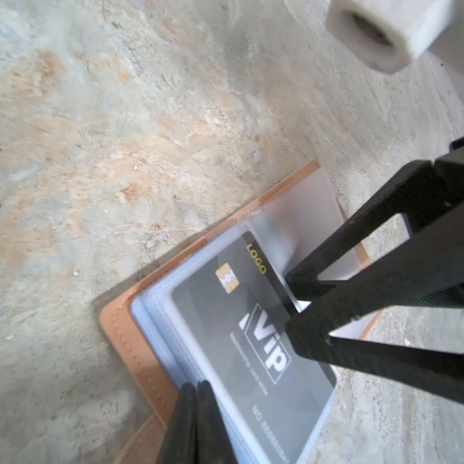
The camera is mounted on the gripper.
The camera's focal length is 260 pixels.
### which way must the sleeve seen at column 154, row 322 travel sideways to end up centred in the photo?
Options: left | right
right

### Which way along the left-right axis of the frame is the hand from the card holder seen at column 117, row 322?
Options: right | left
right

### Looking at the photo, should the gripper move up or down to increase its distance from the card holder seen at column 117, row 322?
Options: down | up
down

